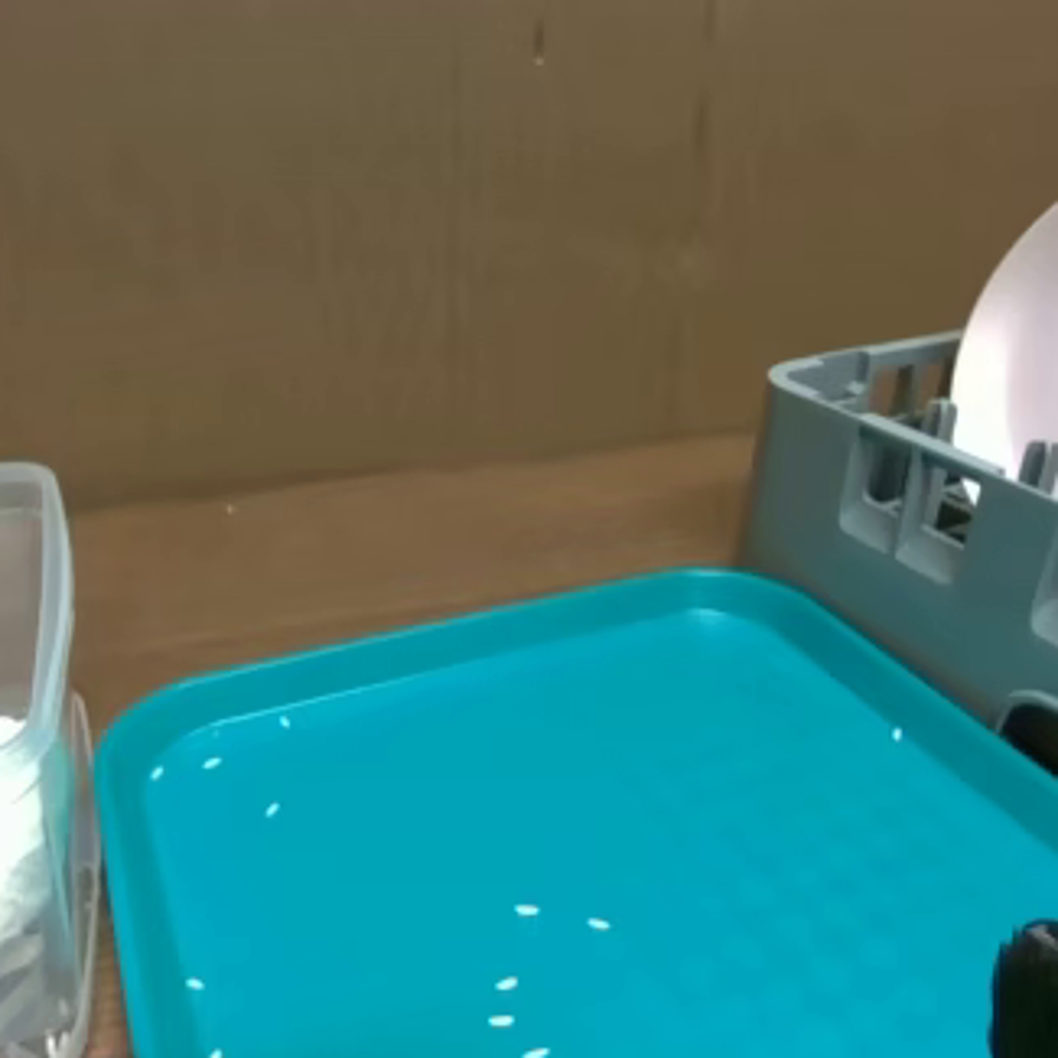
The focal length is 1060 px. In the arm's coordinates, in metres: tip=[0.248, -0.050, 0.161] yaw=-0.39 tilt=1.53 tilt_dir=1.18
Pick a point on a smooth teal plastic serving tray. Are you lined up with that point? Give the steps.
Smooth teal plastic serving tray: pixel (581, 864)
Where the gripper would land if lowered straight down: below the image
Error right in the image ≈ 0.029 m
Error up in the image ≈ 0.189 m
Image right, in the arm's axes = (cos(yaw), sin(yaw)) = (cos(-0.39), sin(-0.39)) = (0.925, -0.380)
Image up, in the arm's axes = (-sin(yaw), cos(yaw)) = (0.380, 0.925)
Move = error right × image right + error up × image up = 0.029 × (0.925, -0.380) + 0.189 × (0.380, 0.925) = (0.099, 0.164) m
Goal = tip + move = (0.248, -0.050) + (0.099, 0.164) = (0.347, 0.114) m
Length of the move = √(0.099² + 0.164²) = 0.192 m
Lined up (within 0.02 m)? 0.192 ≥ 0.02, so no
